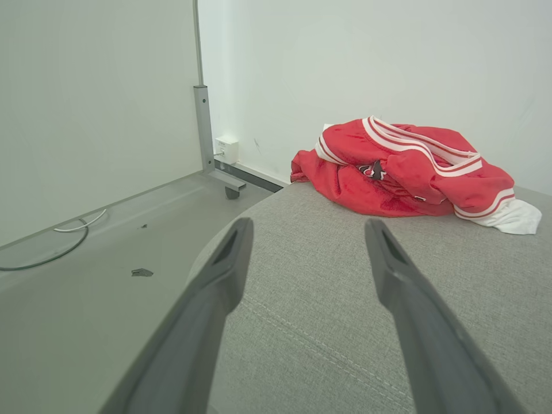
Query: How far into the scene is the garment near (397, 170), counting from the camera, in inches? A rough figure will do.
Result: Close to 13 inches.
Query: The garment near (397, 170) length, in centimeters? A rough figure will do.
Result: 31 centimeters end to end.
